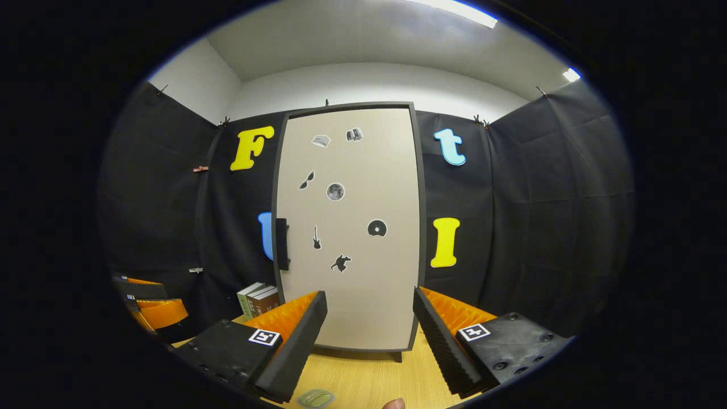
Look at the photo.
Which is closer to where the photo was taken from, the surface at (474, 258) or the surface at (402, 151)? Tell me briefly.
That would be the surface at (402, 151).
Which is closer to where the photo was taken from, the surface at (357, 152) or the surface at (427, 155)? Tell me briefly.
That would be the surface at (357, 152).
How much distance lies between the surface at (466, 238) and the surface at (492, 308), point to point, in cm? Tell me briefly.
That's roughly 58 cm.
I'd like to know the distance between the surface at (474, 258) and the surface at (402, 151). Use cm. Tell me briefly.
Straight line: 85 cm.
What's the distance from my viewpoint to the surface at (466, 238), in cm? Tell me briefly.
Roughly 87 cm.
